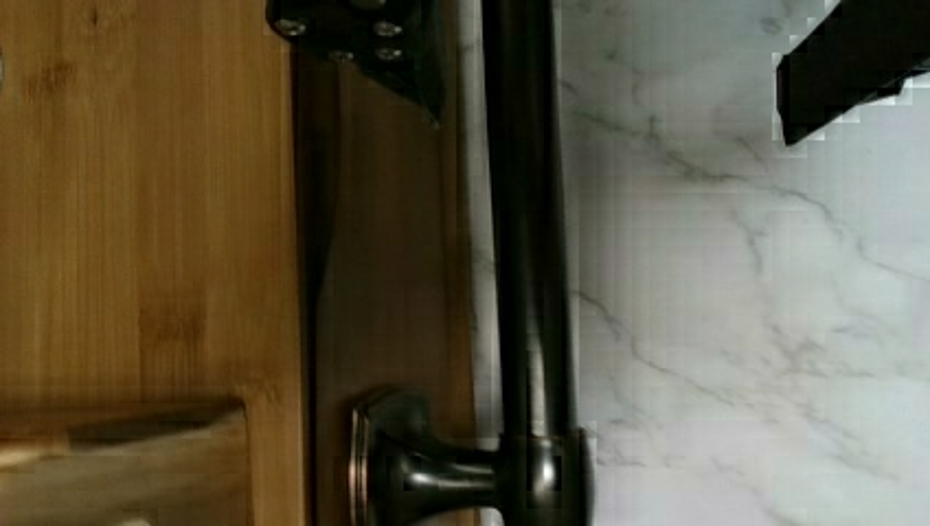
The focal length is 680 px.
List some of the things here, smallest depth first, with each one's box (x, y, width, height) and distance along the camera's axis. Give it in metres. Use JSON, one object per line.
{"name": "bamboo wooden board", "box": [0, 0, 305, 526], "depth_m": 0.180}
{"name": "dark bronze metal handle", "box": [270, 0, 322, 526], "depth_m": 0.184}

